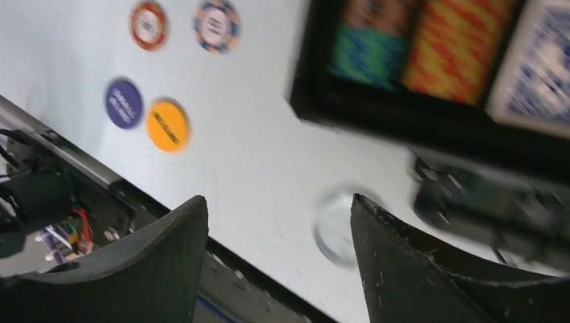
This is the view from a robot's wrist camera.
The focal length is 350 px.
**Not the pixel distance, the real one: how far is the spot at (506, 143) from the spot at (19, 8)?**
18.4 inches.

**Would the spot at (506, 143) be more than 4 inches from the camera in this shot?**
Yep.

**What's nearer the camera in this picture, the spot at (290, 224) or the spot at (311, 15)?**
The spot at (311, 15).

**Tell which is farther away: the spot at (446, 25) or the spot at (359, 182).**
The spot at (359, 182).

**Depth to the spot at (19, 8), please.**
14.2 inches.

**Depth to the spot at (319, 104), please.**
8.4 inches.

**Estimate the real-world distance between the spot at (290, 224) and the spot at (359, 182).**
2.9 inches.

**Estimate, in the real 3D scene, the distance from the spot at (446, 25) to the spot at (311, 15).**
2.9 inches.

